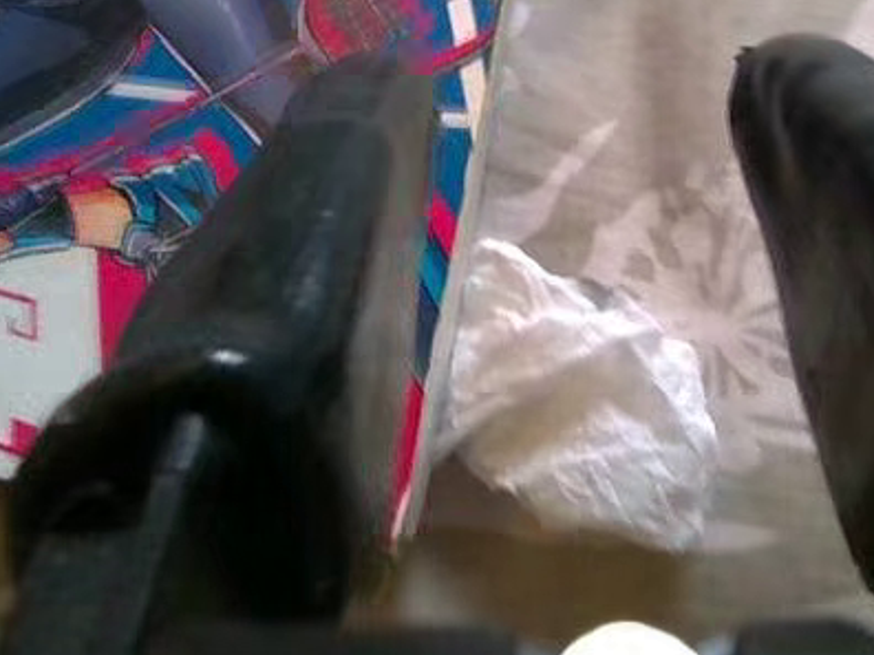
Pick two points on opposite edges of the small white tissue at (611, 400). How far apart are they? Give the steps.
Real span ≈ 4.5 cm
Edges: (450, 370), (711, 419)
Apparent span = √((711 − 450)² + (419 − 370)²) = 266 px
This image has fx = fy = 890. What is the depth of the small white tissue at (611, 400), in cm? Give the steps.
Depth = focal length × real span ÷ apparent span = 890 × 4.5 ÷ 266 = 15.1 cm
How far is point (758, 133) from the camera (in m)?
0.10
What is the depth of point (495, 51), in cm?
16.5
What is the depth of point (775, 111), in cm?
9.0
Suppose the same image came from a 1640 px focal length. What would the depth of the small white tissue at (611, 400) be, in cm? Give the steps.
Depth = focal length × real span ÷ apparent span = 1640 × 4.5 ÷ 266 = 27.7 cm
